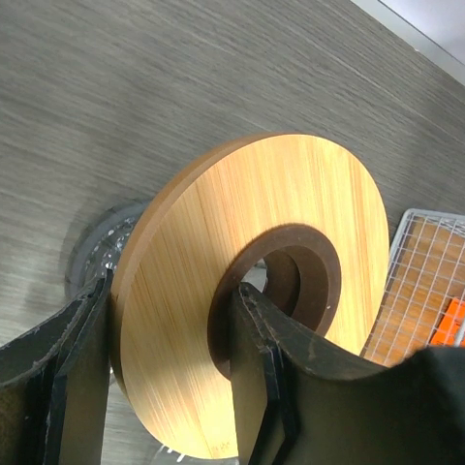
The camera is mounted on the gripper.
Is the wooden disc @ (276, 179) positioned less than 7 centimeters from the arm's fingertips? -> yes
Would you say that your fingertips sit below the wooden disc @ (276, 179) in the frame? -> yes
